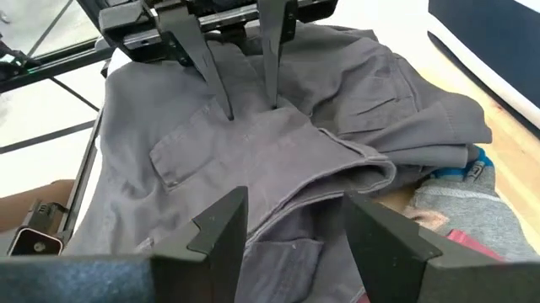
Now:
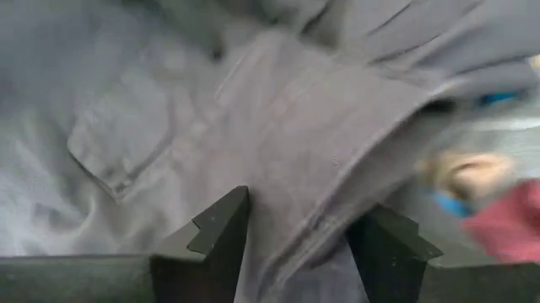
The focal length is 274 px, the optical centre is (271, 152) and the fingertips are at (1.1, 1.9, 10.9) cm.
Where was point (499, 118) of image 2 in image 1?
[446, 188]
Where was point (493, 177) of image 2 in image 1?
[439, 226]
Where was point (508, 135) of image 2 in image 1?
[452, 200]
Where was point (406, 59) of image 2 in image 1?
[366, 136]
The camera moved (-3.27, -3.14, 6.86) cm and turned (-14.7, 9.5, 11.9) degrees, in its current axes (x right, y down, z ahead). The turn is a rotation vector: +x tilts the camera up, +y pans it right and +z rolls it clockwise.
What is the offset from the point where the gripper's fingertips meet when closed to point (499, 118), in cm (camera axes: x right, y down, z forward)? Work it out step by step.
Same point in image 1: (446, 188)
Lens distortion: small
Without the rotation = (446, 188) rotated by (14.7, -9.5, -11.9) degrees = (386, 88)
Shift in x = 386 - 499 = -113 px
Pixels from centre = 386 - 271 = 115 px
Depth = (focal length * move right - pixels from centre * move ahead) / shift = (274 * (-3.27) - 115 * 6.86) / (-113) = (-895.98 - 788.9) / (-113) = -1684.88 / (-113) = 14.9 cm
Right of the camera: about 12.6 cm
Down from the camera: about -1.9 cm
From the fingertips = (right, down, depth) - fingertips = (12.6, -1.9, 14.9) - (1.1, 1.9, 10.9) = (11.5, -3.8, 4.0) cm
If I closed now, would that point be between the fingertips? no
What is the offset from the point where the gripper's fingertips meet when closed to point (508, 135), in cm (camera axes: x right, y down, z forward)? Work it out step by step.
Same point in image 1: (452, 200)
Lens distortion: small
Without the rotation = (452, 200) rotated by (14.7, -9.5, -11.9) degrees = (392, 98)
Shift in x = 392 - 508 = -116 px
Pixels from centre = 392 - 271 = 121 px
Depth = (focal length * move right - pixels from centre * move ahead) / shift = (274 * (-3.27) - 121 * 6.86) / (-116) = (-895.98 - 830.06) / (-116) = -1726.04 / (-116) = 14.9 cm
Right of the camera: about 13.1 cm
Down from the camera: about -0.9 cm
From the fingertips = (right, down, depth) - fingertips = (13.1, -0.9, 14.9) - (1.1, 1.9, 10.9) = (12.0, -2.8, 4.0) cm
If I closed now, would that point be between the fingertips? no
